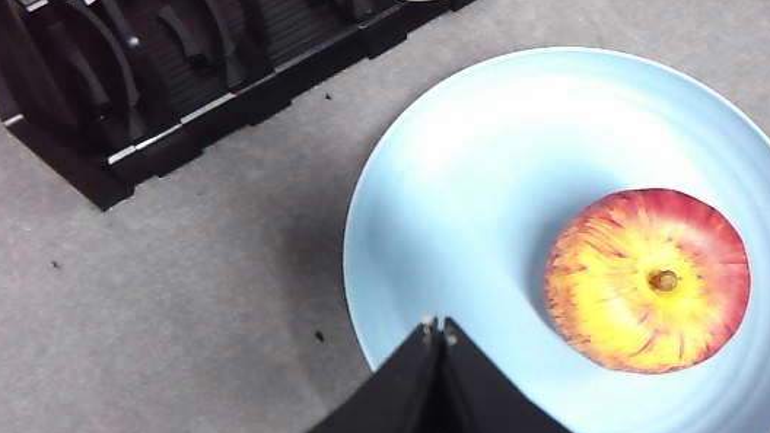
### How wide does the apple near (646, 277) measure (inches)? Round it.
3 in

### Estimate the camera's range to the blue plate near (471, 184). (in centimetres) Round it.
31 cm

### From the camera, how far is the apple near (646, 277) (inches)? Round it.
10 in

